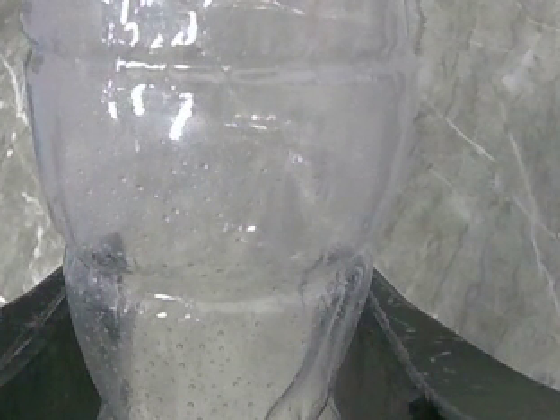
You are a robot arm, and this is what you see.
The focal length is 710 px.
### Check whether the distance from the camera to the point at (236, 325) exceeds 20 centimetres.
no

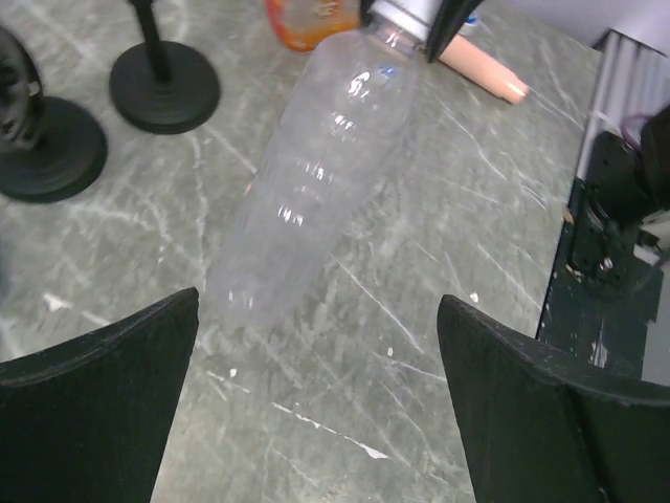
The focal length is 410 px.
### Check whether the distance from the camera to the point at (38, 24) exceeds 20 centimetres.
yes

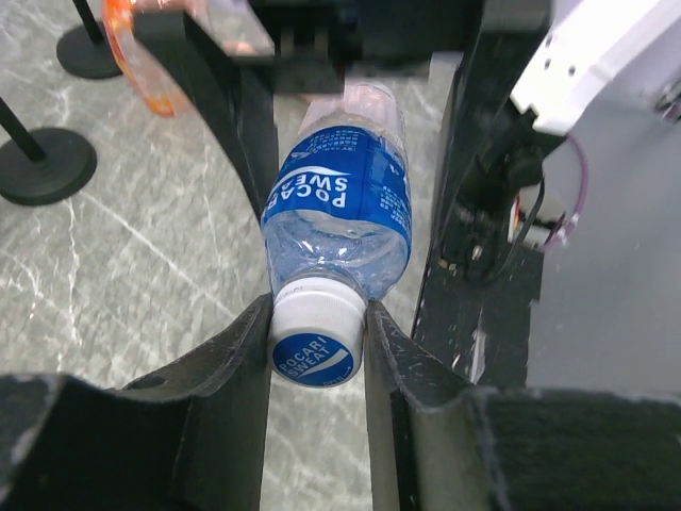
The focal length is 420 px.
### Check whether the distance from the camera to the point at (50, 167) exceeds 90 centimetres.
no

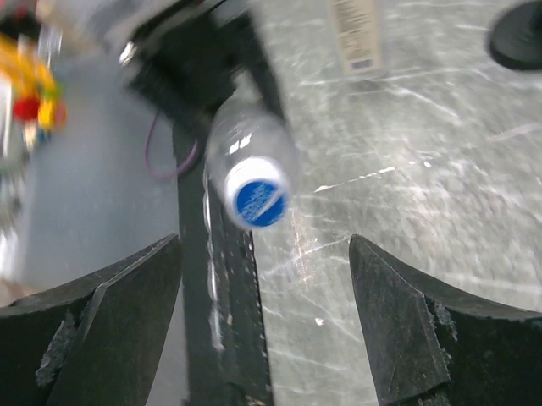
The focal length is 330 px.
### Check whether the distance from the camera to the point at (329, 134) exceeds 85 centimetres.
no

